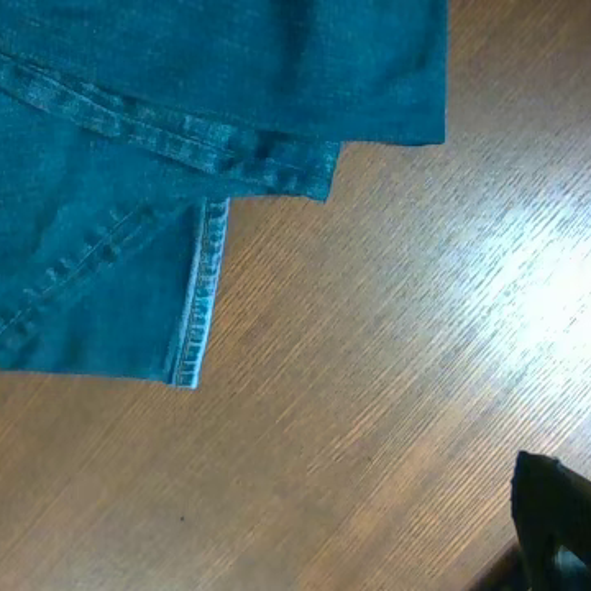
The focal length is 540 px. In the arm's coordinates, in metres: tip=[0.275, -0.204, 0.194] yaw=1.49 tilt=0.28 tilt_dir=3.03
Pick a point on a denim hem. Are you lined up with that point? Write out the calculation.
Denim hem: at (197, 319)
Going straight down, the gripper lands at: (222, 302)
Gap right in the picture ≈ -0.012 m
Gap up in the picture ≈ -0.007 m
Picture right, in the arm's axes = (cos(yaw), sin(yaw)) = (cos(1.49), sin(1.49)) = (0.081, 0.997)
Picture up, in the arm's axes = (-sin(yaw), cos(yaw)) = (-0.997, 0.081)
Move = gap right × picture right + gap up × picture up = -0.012 × (0.081, 0.997) + (-0.007) × (-0.997, 0.081) = (0.006, -0.013) m
New position = tip + move = (0.275, -0.204) + (0.006, -0.013) = (0.281, -0.217) m
Distance to move = √(0.006² + (-0.013)²) = 0.014 m
Lined up (within 0.02 m)? 0.014 < 0.02, so yes
